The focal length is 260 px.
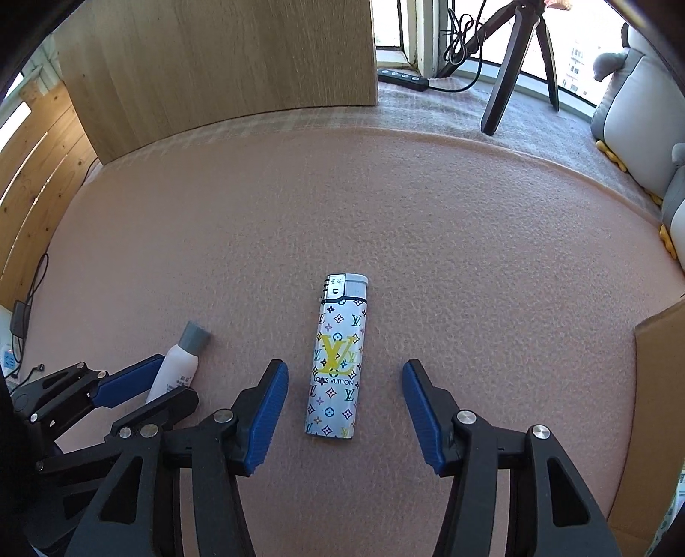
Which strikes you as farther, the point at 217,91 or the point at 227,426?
the point at 217,91

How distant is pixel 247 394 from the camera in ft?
0.282

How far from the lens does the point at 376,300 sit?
141 mm

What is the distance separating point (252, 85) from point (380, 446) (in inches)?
13.52

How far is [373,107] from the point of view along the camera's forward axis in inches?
8.55

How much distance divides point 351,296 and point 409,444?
80mm

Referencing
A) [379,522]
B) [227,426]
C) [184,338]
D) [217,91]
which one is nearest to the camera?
[227,426]

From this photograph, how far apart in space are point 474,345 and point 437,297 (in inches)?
1.30

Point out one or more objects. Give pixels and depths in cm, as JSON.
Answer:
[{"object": "lighter", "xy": [337, 364], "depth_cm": 12.1}]

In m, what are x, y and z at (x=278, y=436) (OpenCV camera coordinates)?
(-0.034, 0.072, 0.121)

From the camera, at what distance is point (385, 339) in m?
0.132

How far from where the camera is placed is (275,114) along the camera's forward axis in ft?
0.778

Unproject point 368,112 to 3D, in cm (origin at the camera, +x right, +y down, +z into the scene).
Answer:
(2.4, -18.3, 21.4)

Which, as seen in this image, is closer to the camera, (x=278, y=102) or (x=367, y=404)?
(x=367, y=404)

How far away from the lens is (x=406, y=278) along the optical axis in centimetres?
14.3

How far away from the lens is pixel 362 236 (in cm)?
15.7

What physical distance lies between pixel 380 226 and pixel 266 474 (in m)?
0.158

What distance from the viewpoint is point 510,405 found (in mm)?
109
